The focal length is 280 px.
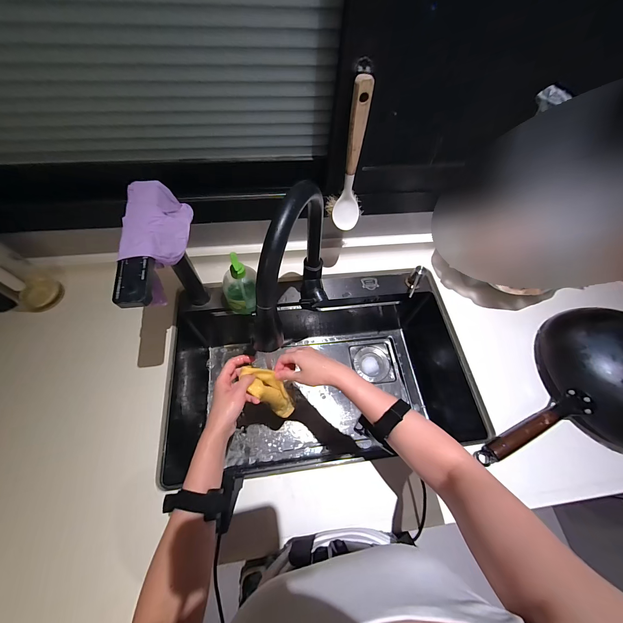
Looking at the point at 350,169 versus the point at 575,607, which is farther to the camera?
the point at 350,169

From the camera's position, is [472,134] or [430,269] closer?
[472,134]

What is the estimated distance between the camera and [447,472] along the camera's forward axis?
14.05 inches

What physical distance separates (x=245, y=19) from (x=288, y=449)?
2.794 ft

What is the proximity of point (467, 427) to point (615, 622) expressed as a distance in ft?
2.159

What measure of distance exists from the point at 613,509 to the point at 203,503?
4.643ft

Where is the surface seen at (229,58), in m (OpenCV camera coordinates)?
(-0.133, -0.409, 0.447)

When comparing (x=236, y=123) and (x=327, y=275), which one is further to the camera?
(x=327, y=275)

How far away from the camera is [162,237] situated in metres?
0.408

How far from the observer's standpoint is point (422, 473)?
38.3cm

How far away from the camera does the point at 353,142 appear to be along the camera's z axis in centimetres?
45.4

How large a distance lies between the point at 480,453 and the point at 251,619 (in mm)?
496

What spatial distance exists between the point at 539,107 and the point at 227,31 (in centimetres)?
49.4

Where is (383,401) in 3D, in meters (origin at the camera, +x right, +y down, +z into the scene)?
(0.110, 0.139, 0.425)

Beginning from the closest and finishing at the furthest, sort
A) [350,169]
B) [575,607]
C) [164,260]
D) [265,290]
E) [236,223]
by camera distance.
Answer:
[575,607]
[265,290]
[164,260]
[350,169]
[236,223]

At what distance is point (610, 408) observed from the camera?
1.813ft

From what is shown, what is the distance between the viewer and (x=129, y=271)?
0.368 meters

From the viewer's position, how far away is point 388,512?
48.3 cm

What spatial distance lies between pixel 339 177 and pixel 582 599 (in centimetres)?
59.9

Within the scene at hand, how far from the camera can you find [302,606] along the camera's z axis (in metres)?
0.220

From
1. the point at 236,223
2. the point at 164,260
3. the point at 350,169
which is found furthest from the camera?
the point at 236,223

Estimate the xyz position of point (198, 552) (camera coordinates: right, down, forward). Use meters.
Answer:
(-0.140, 0.297, 0.341)

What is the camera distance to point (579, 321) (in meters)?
0.598
